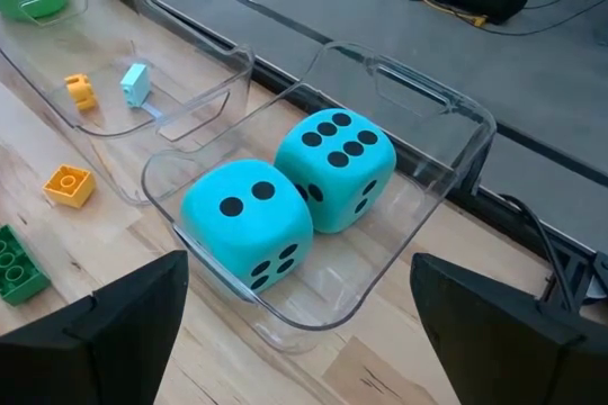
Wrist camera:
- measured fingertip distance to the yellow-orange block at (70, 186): 30.8 cm
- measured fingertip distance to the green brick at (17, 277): 29.1 cm
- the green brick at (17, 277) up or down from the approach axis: down
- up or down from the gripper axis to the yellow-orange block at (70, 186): down
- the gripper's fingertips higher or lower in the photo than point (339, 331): higher
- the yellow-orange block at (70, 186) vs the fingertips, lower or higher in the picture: higher
